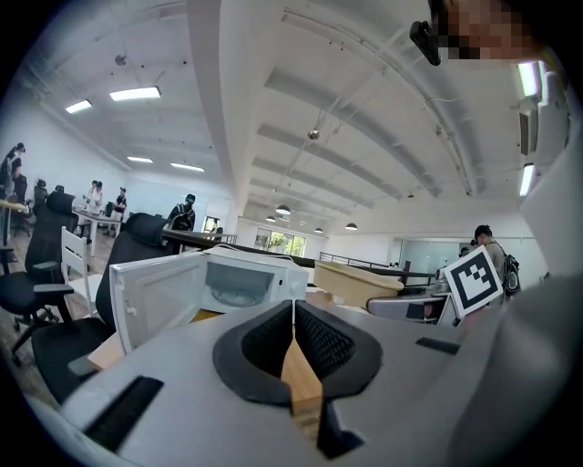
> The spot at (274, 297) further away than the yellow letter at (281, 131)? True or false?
I don't see any yellow letter in this image.
